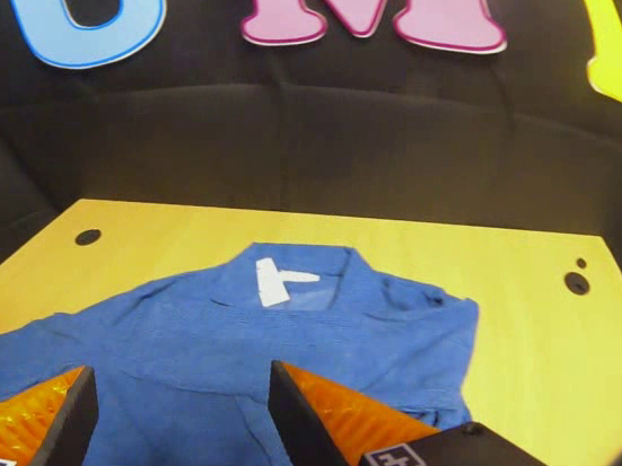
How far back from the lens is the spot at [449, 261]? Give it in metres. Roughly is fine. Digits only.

0.54

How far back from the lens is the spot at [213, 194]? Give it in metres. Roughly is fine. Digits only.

0.67

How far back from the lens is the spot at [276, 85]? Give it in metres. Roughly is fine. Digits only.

0.50

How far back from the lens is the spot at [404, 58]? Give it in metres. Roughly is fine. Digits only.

0.45

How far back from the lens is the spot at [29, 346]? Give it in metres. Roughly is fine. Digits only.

0.36

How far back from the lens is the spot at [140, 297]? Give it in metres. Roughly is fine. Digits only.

0.46

